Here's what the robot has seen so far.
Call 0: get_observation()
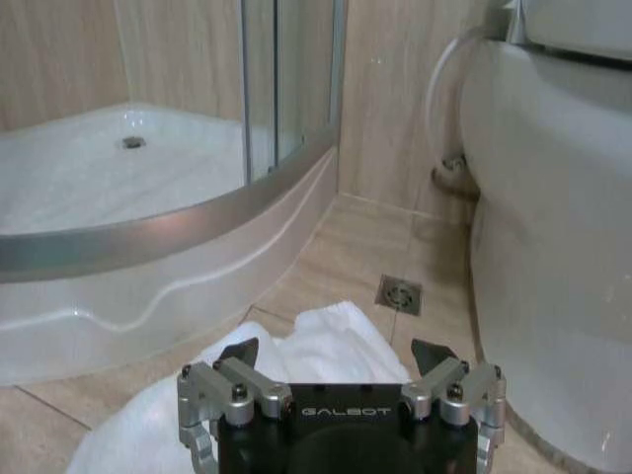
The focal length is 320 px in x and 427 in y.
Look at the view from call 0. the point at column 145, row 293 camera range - 0.52 meters.
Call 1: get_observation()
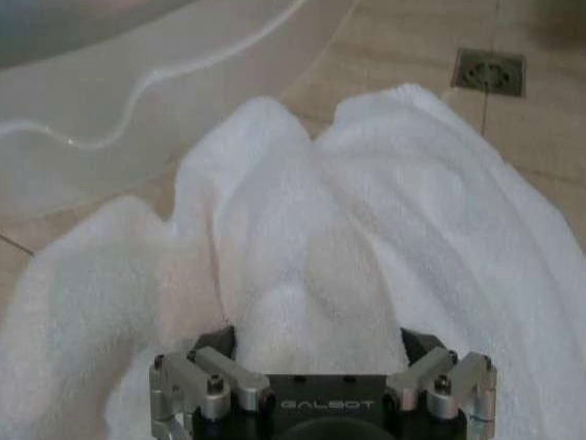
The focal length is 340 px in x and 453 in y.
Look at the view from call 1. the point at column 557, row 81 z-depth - 0.46 meters.
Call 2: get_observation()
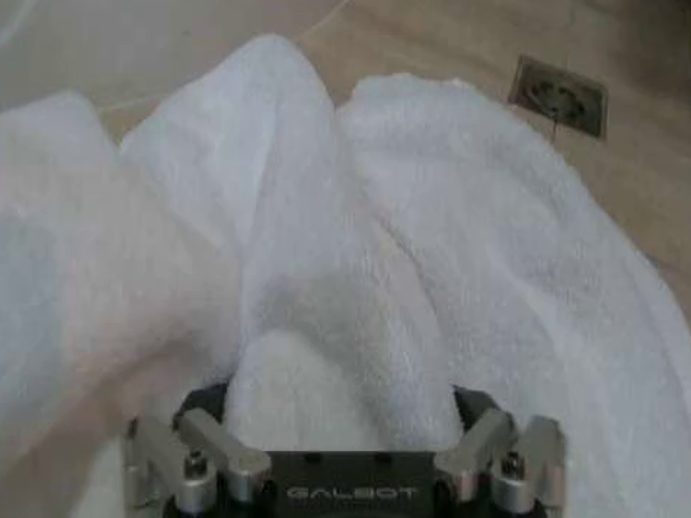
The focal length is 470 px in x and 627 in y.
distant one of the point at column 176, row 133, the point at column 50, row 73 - The point at column 50, row 73.
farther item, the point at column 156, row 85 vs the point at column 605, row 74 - The point at column 605, row 74.
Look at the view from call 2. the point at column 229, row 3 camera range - 0.43 meters.
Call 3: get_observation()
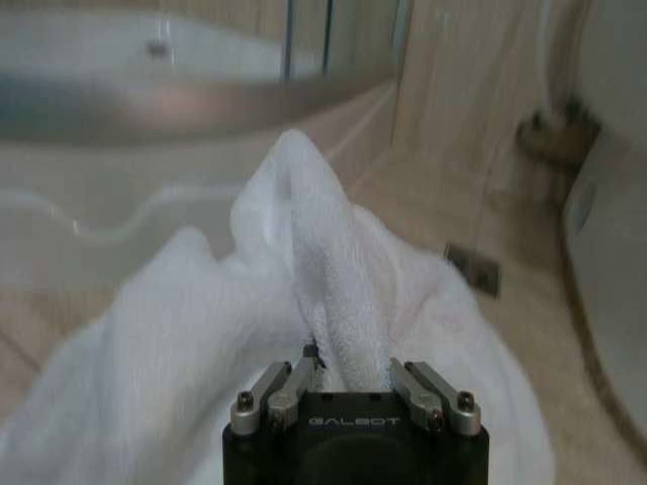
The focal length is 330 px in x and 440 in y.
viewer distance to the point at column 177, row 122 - 0.38 meters.
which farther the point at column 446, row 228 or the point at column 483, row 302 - The point at column 446, row 228.
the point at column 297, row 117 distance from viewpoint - 0.48 meters.
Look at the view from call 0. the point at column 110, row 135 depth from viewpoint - 1.06 meters.
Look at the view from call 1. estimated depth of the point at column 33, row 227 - 0.42 meters.
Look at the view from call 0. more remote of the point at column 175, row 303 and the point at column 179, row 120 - The point at column 179, row 120.
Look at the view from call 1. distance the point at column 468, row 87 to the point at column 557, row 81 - 0.12 meters.
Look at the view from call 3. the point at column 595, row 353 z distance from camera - 0.44 meters.
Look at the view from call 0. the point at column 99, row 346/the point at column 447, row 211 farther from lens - The point at column 447, row 211.
